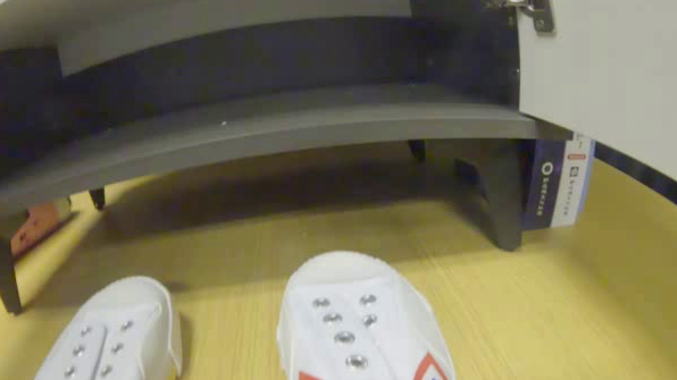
Depth estimate for the wooden floor at (612,356), please. Tell me briefly.
15.8 centimeters, roughly.
How far from the wooden floor at (612,356) is the small box at (556,179)? Tell me briefly.
approx 18.5 centimeters
How far off is the shoe cabinet at (226,140) from the point at (482,159)? Tell me briefly.
17.2 centimeters or so.
which is deeper the small box at (556,179) or the point at (174,86)
Tell me briefly.
The point at (174,86) lies farther out.
Would the point at (265,127) be more than 8.5 centimeters from the camera in this shot? Answer yes or no.
yes
